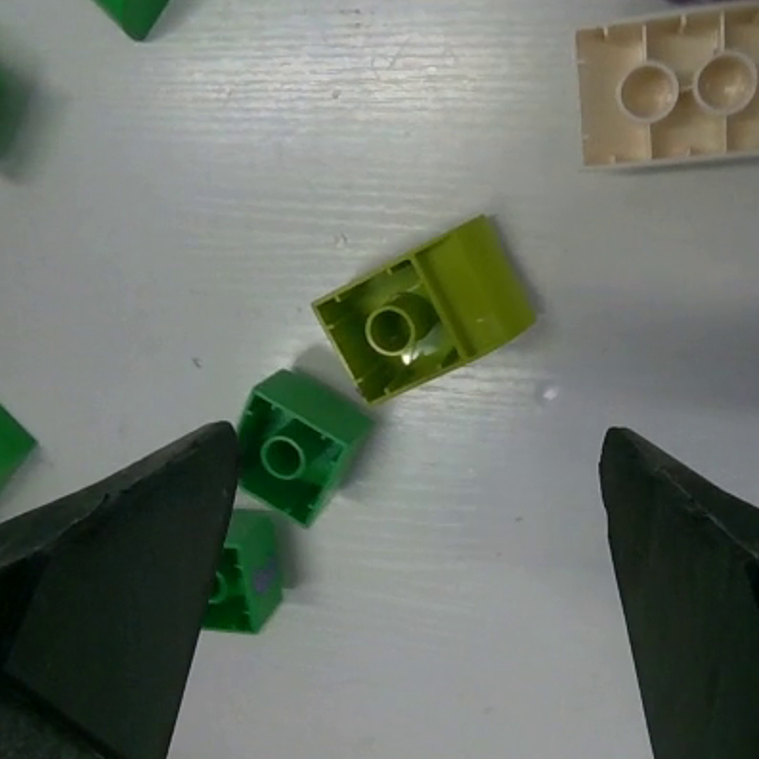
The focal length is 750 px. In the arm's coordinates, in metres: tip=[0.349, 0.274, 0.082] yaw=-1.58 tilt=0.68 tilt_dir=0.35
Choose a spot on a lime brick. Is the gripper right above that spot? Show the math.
Lime brick: at (425, 310)
Where the gripper would land: (491, 364)
Error right in the picture ≈ -0.014 m
Error up in the picture ≈ 0.018 m
Picture right, in the arm's axes = (cos(yaw), sin(yaw)) = (cos(-1.58), sin(-1.58)) = (-0.009, -1.000)
Picture up, in the arm's axes = (-sin(yaw), cos(yaw)) = (1.000, -0.009)
Move = error right · picture right + error up · picture up = -0.014 · (-0.009, -1.000) + 0.018 · (1.000, -0.009) = (0.018, 0.014) m
New position = tip + move = (0.349, 0.274) + (0.018, 0.014) = (0.367, 0.288) m
Length of the move = √(0.018² + 0.014²) = 0.023 m
Lined up (within 0.02 m)? 0.023 ≥ 0.02, so no
